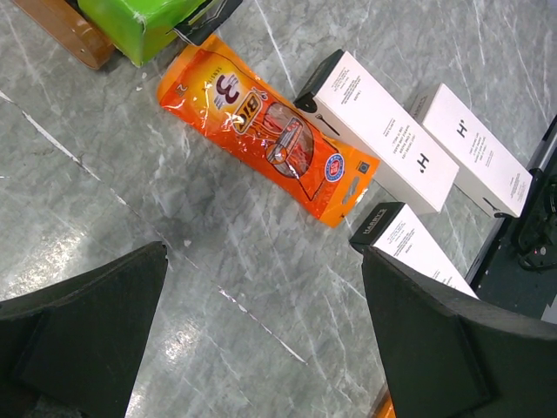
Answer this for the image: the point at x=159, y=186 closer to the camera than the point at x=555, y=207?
Yes
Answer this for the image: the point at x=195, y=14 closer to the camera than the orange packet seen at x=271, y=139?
Yes
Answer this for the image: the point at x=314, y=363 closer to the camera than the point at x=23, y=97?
No
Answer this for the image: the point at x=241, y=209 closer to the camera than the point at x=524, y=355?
No
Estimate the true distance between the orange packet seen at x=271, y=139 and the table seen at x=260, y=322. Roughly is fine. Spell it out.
Fifteen centimetres
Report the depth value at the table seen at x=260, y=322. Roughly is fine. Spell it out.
Twenty-eight centimetres
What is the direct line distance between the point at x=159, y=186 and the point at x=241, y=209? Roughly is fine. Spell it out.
Seven centimetres
